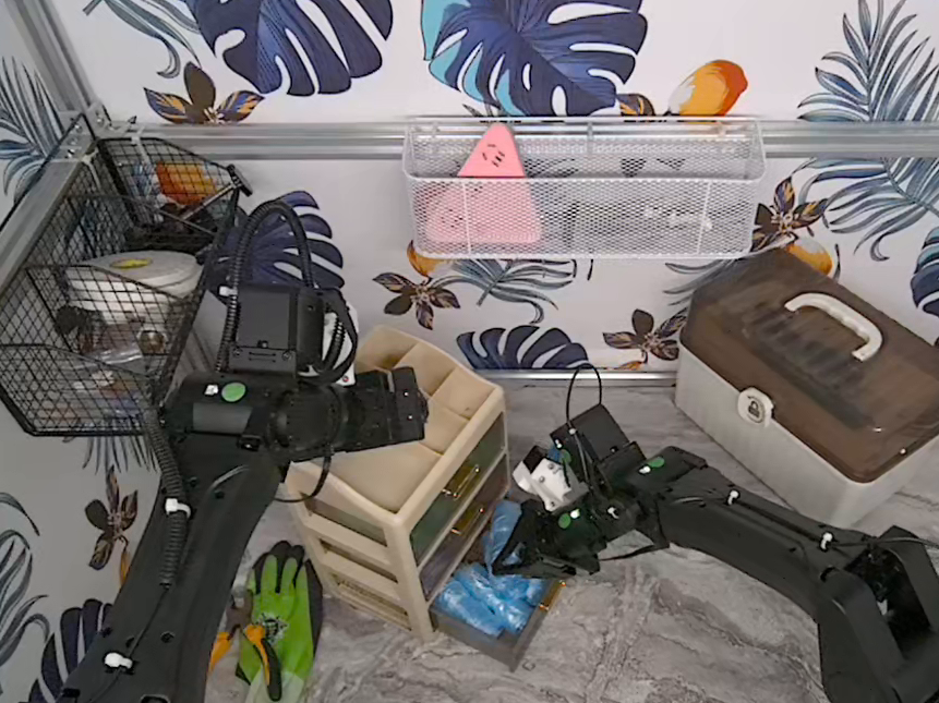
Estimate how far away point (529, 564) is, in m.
0.830
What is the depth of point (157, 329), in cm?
85.4
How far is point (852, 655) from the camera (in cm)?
55.9
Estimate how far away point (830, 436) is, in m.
0.953
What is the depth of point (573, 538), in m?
0.826
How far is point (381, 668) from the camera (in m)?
0.947
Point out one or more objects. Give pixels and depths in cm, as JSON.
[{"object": "blue bag roll one", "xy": [455, 600], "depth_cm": 95.0}, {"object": "blue bag roll two", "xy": [509, 614], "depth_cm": 94.1}, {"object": "pink triangle item", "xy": [492, 188], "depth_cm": 94.3}, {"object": "green black work glove", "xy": [286, 611], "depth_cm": 97.6}, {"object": "brown lid storage box", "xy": [834, 399], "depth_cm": 93.6}]
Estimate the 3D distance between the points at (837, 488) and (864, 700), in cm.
43.5
